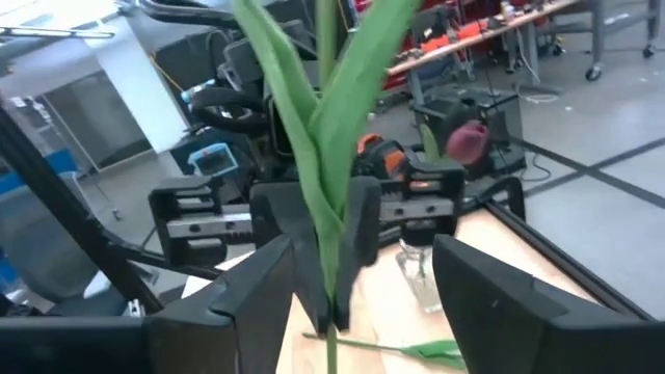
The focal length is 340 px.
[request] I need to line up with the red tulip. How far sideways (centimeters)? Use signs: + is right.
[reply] 11.8
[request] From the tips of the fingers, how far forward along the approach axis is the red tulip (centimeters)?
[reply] 22.3
